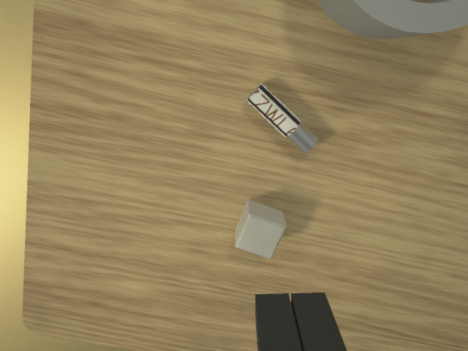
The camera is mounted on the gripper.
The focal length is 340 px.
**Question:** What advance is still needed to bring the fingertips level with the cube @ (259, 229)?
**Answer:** Roughly 9.2 cm.

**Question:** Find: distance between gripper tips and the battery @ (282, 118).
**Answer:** Roughly 11.6 cm.

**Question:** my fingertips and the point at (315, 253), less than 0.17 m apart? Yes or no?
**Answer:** Yes.

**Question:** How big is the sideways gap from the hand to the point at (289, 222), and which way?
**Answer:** 1.9 cm to the right.

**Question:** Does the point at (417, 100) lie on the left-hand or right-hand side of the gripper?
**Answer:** Right.

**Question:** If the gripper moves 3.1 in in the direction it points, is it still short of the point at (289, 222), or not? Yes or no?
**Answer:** Yes.

